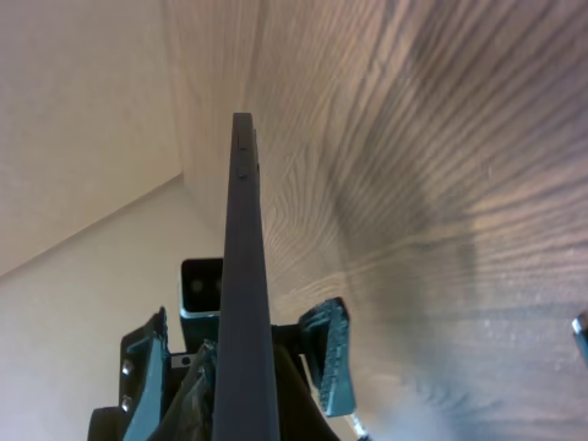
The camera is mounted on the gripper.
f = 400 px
From the camera's point of view, is pixel (194, 91) more than 400 millimetres away?
yep
From the camera's point of view, is pixel (375, 164) more than 600 millimetres away?
nope
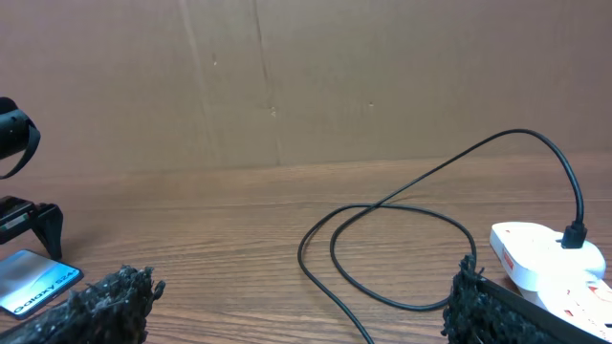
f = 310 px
From the camera's point of view, is pixel (216, 299) more than 600 millimetres away?
nope
From the camera's point of view, is pixel (540, 287) more than 620 millimetres away?
nope
